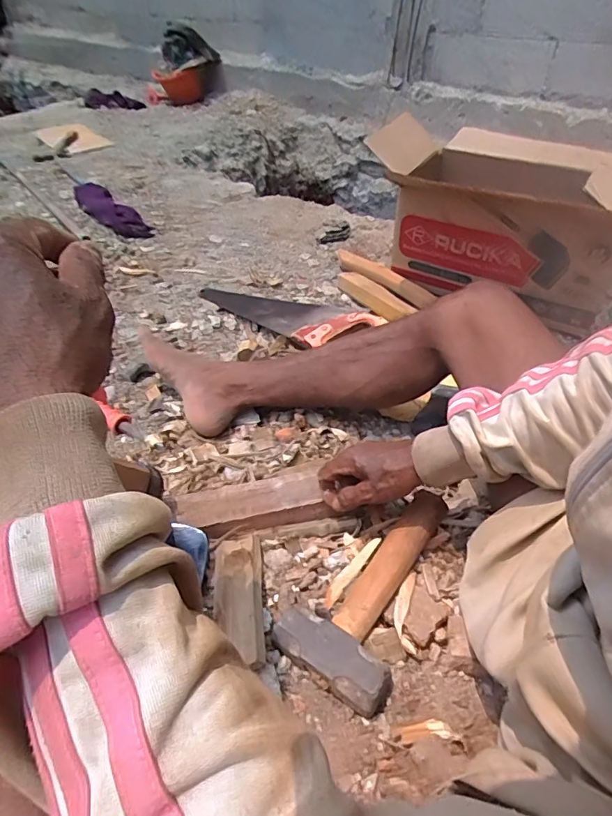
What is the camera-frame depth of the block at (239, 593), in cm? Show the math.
Edge pixels: (249, 534), (253, 669)
Actual span across the line of sight ~ 13.9 cm
Span in the image = sqrt((253 - 249)**2 + (669 - 534)**2) = 135 px
Focal length ~ 480 px
Depth = focal length * actual span / span in the image = 480 * 13.9 / 135 = 49.4 cm
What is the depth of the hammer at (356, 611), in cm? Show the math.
Edge pixels: (441, 498), (303, 666)
Actual span across the line of sight ~ 22.7 cm
Span in the image = sqrt((441 - 303)**2 + (666 - 498)**2) = 217 px
Depth = focal length * actual span / span in the image = 480 * 22.7 / 217 = 50.2 cm
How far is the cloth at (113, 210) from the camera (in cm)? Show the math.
Edge pixels: (76, 186), (149, 238)
Actual span across the line of sight ~ 21.6 cm
Span in the image = sqrt((149 - 76)**2 + (238 - 186)**2) = 90 px
Depth = focal length * actual span / span in the image = 480 * 21.6 / 90 = 115.2 cm
